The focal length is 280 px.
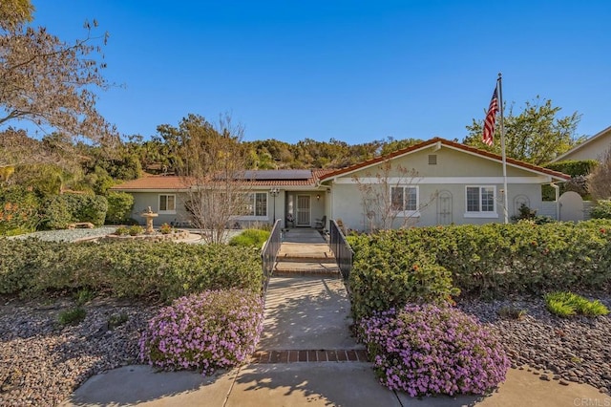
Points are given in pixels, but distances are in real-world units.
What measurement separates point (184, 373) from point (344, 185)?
1157 cm

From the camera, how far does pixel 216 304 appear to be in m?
3.65

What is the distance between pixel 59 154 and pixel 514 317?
49.7 feet

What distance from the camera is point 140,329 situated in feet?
13.7

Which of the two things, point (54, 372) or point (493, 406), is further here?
point (54, 372)

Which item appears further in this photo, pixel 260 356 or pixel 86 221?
pixel 86 221

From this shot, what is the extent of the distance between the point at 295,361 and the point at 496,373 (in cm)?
222

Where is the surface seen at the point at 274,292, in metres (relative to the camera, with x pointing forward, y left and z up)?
(6.18, 0.68, -1.95)

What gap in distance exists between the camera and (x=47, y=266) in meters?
5.00

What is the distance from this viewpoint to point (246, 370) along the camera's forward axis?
11.1 ft

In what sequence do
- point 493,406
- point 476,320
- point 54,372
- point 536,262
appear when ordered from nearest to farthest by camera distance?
point 493,406, point 54,372, point 476,320, point 536,262

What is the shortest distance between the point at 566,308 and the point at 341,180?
1027cm

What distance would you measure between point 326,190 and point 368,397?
50.6 ft

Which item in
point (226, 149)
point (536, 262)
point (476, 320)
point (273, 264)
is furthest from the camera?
point (226, 149)

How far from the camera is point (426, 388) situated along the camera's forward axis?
9.34 ft

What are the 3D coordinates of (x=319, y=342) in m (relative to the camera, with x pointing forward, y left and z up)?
(4.07, -0.20, -2.00)

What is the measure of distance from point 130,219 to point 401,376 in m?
22.0

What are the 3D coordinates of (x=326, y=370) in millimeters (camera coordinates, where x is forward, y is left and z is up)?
(3379, -257, -1990)

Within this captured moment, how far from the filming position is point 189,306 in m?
3.67

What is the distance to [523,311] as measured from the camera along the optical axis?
442 cm

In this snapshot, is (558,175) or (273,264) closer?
(273,264)

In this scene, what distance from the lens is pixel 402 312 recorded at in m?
3.53

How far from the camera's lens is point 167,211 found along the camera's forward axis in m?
20.1
